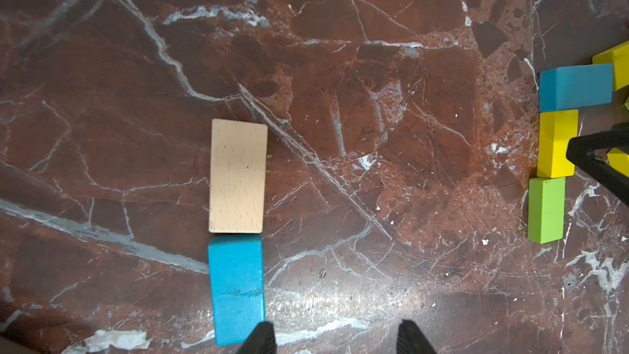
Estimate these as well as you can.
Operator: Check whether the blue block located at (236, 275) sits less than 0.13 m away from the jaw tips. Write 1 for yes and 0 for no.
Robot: 1
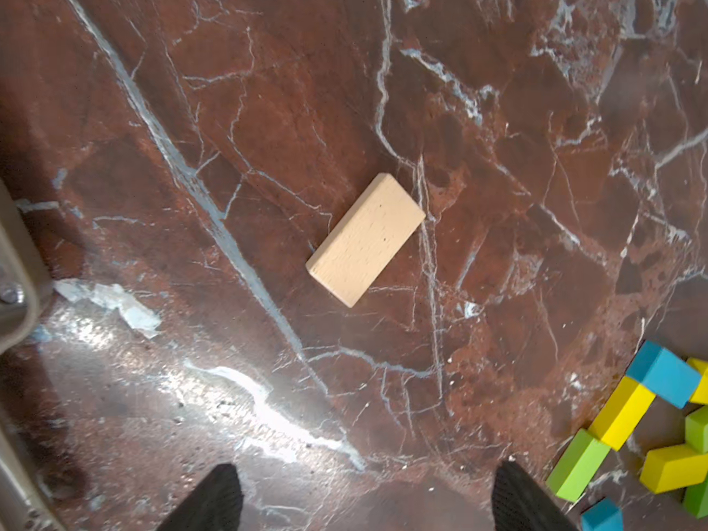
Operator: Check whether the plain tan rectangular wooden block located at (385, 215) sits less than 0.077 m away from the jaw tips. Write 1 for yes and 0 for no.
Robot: 0
